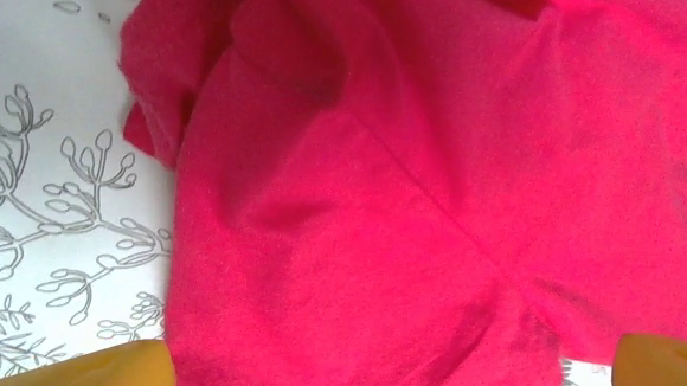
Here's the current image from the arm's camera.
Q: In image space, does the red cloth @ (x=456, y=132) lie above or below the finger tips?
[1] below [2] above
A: [2] above
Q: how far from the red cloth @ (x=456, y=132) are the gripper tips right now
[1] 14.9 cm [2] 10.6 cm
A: [2] 10.6 cm
